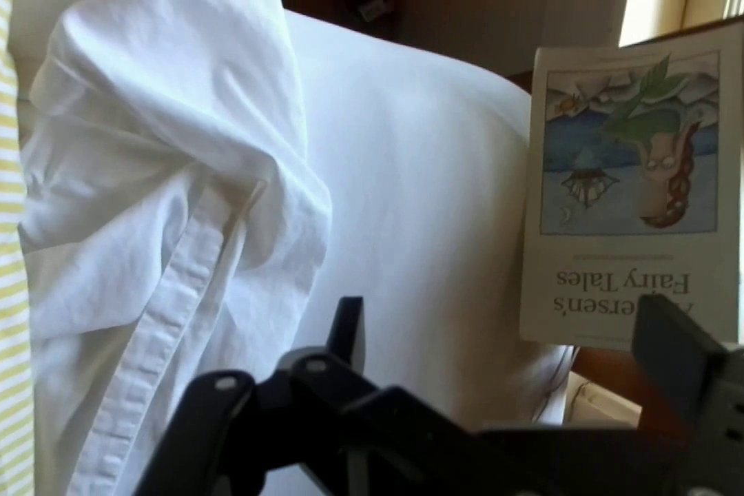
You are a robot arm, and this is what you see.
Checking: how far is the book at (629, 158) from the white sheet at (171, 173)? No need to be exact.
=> Approx. 0.27 m.
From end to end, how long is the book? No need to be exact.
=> Approx. 0.20 m.
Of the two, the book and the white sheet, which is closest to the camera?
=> The white sheet.
